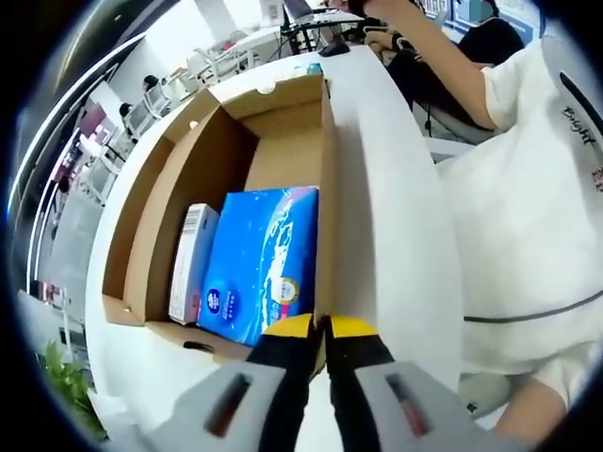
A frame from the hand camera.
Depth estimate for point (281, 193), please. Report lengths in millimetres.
About 170 millimetres.
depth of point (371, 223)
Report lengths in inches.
That's 8.0 inches.
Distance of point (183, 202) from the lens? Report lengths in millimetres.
Approximately 181 millimetres.
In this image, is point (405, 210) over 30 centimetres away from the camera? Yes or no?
no
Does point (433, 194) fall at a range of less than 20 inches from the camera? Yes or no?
yes
